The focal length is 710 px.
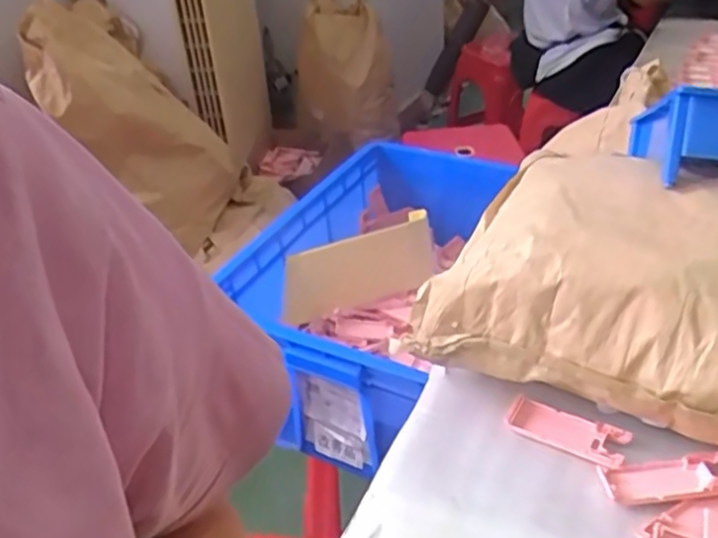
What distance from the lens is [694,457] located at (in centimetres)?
59.5

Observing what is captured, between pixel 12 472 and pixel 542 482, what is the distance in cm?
48.8

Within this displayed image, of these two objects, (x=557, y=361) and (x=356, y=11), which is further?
(x=356, y=11)

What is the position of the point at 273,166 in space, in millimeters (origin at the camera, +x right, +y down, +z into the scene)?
(-279, -334, 2305)

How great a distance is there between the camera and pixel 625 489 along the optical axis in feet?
1.904

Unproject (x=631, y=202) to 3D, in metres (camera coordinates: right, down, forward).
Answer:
(0.248, -0.061, 0.644)

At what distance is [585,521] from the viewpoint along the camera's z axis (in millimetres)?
565

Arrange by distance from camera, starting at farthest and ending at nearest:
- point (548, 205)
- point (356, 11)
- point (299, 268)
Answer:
point (356, 11) > point (299, 268) > point (548, 205)

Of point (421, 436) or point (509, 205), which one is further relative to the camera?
point (509, 205)

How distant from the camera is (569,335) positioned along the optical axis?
0.596m

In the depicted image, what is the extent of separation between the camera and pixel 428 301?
2.148 feet

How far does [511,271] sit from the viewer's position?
2.027 feet

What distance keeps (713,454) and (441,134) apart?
1609mm

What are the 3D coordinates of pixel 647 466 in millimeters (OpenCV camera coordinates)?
(244, 167, 597)

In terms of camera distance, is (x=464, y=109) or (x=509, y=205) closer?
(x=509, y=205)

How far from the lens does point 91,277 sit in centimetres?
22.8

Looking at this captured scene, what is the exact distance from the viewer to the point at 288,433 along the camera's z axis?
987 millimetres

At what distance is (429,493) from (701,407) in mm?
227

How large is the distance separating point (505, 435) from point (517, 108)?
5.636 ft

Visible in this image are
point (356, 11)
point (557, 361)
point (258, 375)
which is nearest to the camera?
point (258, 375)

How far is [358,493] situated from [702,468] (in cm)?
85.2

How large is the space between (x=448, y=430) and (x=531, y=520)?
0.111 m

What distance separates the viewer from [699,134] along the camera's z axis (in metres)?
0.625
